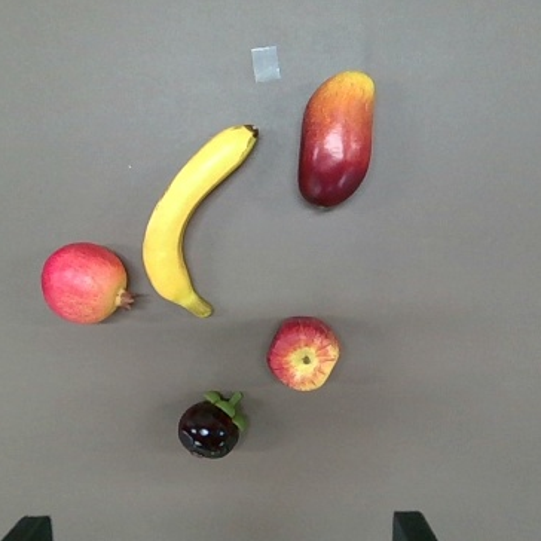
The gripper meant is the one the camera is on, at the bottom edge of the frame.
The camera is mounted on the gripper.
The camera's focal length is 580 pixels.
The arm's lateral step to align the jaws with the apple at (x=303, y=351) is 0.05 m right.
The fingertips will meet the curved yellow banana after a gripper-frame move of 0.02 m left, 0.17 m up and 0.38 m forward.
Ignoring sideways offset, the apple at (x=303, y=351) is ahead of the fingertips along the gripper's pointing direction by 0.37 m.
